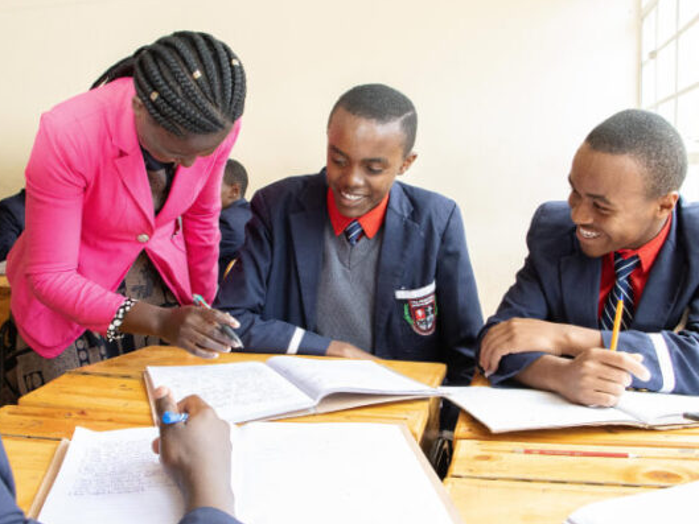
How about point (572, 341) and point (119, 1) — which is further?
point (119, 1)

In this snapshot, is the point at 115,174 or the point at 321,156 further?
the point at 321,156

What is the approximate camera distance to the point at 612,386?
104 centimetres

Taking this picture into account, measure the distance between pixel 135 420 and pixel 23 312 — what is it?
2.21ft

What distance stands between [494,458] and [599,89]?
8.96 ft

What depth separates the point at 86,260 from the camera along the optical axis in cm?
148

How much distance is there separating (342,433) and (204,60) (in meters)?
0.77

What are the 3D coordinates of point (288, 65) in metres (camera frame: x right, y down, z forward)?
(-0.34, -1.09, 3.51)

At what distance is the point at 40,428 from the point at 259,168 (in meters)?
2.79

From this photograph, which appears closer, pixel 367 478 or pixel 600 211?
pixel 367 478

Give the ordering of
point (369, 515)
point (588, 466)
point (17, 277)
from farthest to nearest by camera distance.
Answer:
1. point (17, 277)
2. point (588, 466)
3. point (369, 515)

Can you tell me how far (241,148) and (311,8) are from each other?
2.81 feet

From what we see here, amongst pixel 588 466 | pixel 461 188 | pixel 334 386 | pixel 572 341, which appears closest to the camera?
pixel 588 466

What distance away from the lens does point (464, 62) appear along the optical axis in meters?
3.29

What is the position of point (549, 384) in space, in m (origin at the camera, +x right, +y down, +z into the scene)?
(0.35, 0.22, 1.13)

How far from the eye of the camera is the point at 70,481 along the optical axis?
769 mm

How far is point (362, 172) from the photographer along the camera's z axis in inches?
61.8

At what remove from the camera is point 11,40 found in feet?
12.5

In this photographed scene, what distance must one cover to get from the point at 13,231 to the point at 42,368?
2.19m

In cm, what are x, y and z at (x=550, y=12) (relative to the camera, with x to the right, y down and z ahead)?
(98, -122, 313)

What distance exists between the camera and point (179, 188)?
1.51 meters

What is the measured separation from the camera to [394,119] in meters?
1.58

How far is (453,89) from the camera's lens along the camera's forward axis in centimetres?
333
